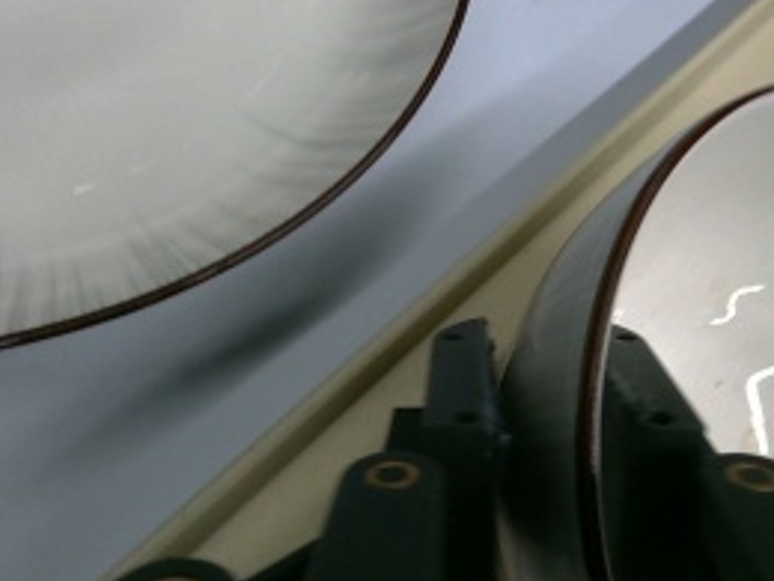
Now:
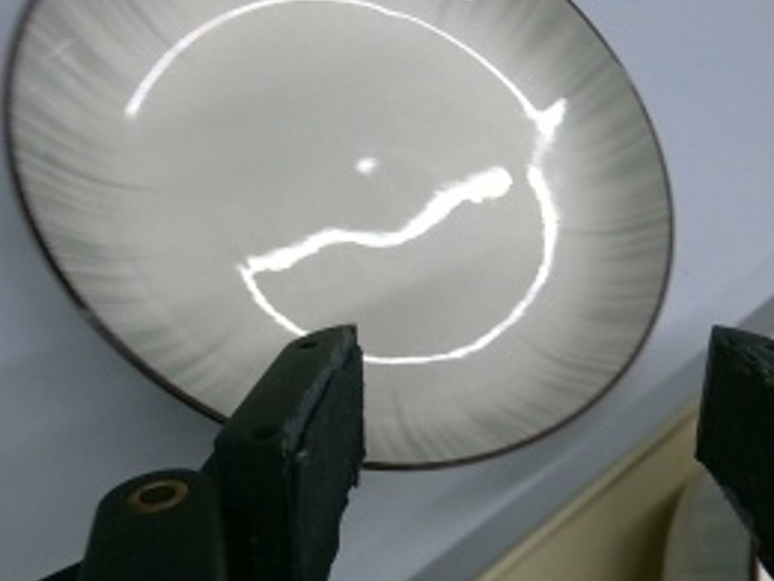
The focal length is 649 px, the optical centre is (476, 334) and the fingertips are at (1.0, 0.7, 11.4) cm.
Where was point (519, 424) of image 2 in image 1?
[212, 248]
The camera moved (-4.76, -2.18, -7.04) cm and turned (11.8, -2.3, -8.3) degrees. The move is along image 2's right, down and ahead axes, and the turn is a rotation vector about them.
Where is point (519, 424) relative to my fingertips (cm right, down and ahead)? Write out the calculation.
In image 1: (212, 248)
Lens distortion: small
Corrected for the turn = (212, 248) rotated by (-11.8, 2.3, 8.3) degrees = (250, 348)
Parallax in x = 250 - 519 = -269 px
Pixels from centre = 250 - 476 = -226 px
Depth = (focal length × move right - pixels from centre × move ahead) / parallax = (649 × (-4.76) - (-226) × (-7.04)) / (-269) = (-3089.24 - 1591.04) / (-269) = -4680.28 / (-269) = 17.4 cm
Right of the camera = (x - centre x) × depth / focal length = (519 - 476) × 17.4 / 649 = 1.2 cm
Down from the camera = (y - centre y) × depth / focal length = (424 - 334) × 17.4 / 649 = 2.4 cm
From the fingertips = (right, down, depth) - fingertips = (1.2, 2.4, 17.4) - (1.0, 0.7, 11.4) = (0.2, 1.7, 6.0) cm
Between the fingers? no
